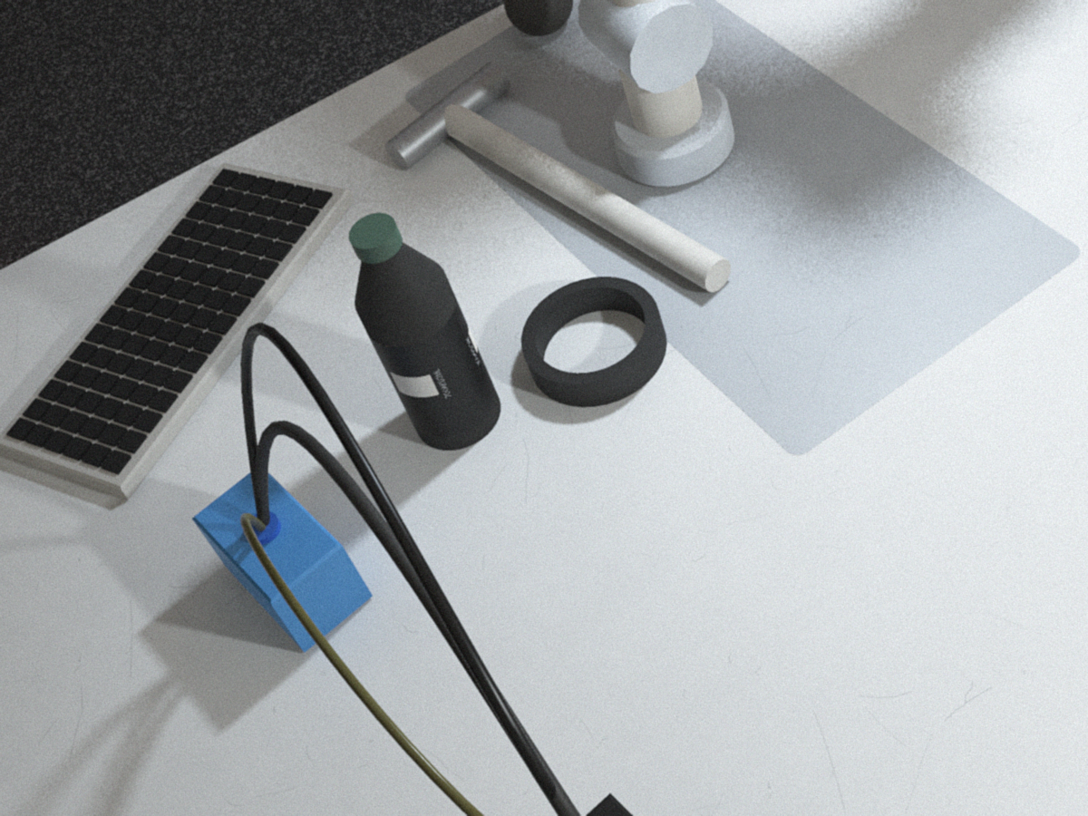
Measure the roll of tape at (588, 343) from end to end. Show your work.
Real size ≈ 9.4 cm
Edges: (527, 364), (661, 319)
Size in the image = √((661 - 527)² + (364 - 319)²) = 141 px
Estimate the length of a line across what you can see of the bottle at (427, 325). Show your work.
Real size ≈ 5.9 cm
Edges: (376, 351), (460, 309)
Size in the image = √((460 - 376)² + (351 - 309)²) = 94 px
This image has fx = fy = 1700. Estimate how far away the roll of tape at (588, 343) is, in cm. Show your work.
Distance from the camera = focal length × real size / size in the image = 1700 × 9.4 / 141 = 113.3 cm
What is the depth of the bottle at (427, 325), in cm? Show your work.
Distance from the camera = focal length × real size / size in the image = 1700 × 5.9 / 94 = 106.7 cm
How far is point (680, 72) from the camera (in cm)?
117.6
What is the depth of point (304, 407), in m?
1.199
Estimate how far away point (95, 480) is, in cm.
118.8
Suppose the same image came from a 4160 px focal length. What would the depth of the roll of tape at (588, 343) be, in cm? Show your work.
Distance from the camera = focal length × real size / size in the image = 4160 × 9.4 / 141 = 277.3 cm
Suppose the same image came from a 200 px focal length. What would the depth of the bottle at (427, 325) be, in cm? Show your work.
Distance from the camera = focal length × real size / size in the image = 200 × 5.9 / 94 = 12.6 cm
